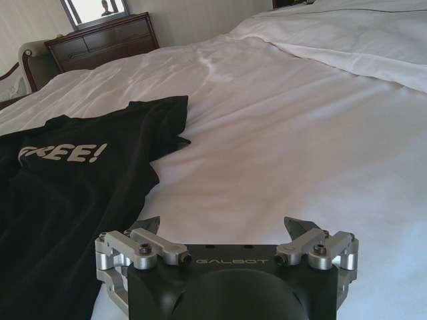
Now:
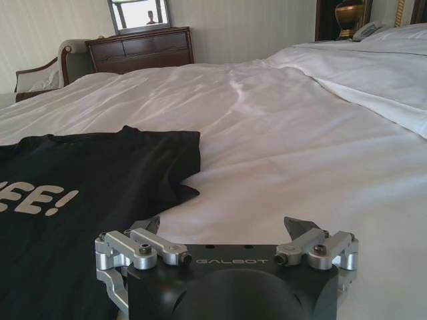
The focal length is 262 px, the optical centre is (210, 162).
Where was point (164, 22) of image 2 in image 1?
[120, 10]
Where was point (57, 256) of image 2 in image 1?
[101, 195]
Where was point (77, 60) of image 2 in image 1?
[39, 63]
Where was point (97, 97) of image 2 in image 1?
[79, 91]
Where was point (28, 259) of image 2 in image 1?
[81, 202]
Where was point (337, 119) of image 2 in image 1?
[292, 72]
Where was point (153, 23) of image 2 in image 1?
[110, 13]
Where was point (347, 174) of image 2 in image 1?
[299, 107]
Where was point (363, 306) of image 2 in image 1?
[309, 173]
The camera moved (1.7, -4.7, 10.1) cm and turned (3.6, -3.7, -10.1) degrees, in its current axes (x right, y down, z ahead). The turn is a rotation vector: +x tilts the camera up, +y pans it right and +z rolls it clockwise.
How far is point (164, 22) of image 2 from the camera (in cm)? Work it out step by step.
Match in image 1: (120, 10)
Lens distortion: small
With the camera's turn undone = (120, 10) rotated by (-3.6, 3.7, 10.1) degrees = (166, 22)
Parallax in x = 166 - 164 = 2 px, too small to triangulate
Estimated depth: about 307.8 cm
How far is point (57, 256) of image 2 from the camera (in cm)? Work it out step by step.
Match in image 1: (101, 195)
Lens distortion: small
With the camera's turn undone = (101, 195) rotated by (-3.6, 3.7, 10.1) degrees = (114, 193)
Parallax in y = 193 - 256 = -63 px
Pixels from centre = 193 - 162 = 31 px
Depth = (focal length * move down - pixels from centre * move ahead) / parallax = (262 * (-4.7) - 31 * 10.1) / (-63) = (-1231.4 - 313.1) / (-63) = -1544.5 / (-63) = 24.5 cm
